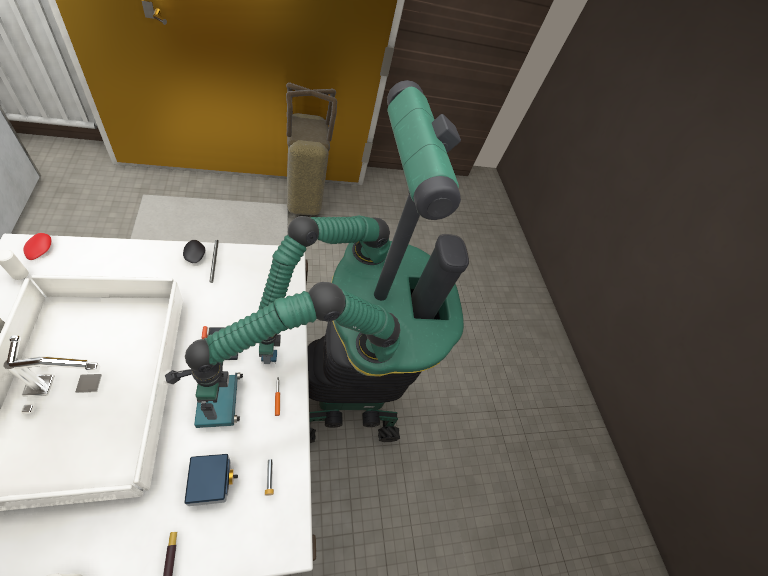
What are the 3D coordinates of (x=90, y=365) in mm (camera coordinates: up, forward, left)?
(-236, 1222, 892)

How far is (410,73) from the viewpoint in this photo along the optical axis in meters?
2.943

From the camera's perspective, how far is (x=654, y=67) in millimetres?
2321

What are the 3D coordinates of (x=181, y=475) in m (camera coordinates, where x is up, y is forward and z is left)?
(-0.578, 1.240, 0.625)

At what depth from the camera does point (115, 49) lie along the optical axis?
7.609 ft

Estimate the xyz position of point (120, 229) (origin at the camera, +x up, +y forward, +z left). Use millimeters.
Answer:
(387, 2662, 1745)

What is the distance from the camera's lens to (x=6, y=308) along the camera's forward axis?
1409 millimetres

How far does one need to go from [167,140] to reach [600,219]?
3.033m

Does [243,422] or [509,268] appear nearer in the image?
[243,422]

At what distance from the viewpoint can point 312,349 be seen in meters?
1.868

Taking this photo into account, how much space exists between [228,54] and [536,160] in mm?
2441

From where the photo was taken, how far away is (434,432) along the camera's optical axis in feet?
7.694

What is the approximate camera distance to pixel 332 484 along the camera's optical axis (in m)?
2.072

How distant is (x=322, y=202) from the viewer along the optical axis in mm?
3214

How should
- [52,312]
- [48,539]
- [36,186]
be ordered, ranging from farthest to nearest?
1. [36,186]
2. [52,312]
3. [48,539]

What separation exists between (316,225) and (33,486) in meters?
1.092

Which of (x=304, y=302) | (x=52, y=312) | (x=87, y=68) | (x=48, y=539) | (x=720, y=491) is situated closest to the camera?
(x=304, y=302)

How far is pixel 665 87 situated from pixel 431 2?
4.894ft

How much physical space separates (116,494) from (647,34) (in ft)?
10.938

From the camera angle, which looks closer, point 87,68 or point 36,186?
point 87,68

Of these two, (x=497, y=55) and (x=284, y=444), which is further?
(x=497, y=55)

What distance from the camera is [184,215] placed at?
2815 mm

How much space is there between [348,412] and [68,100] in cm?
281.4
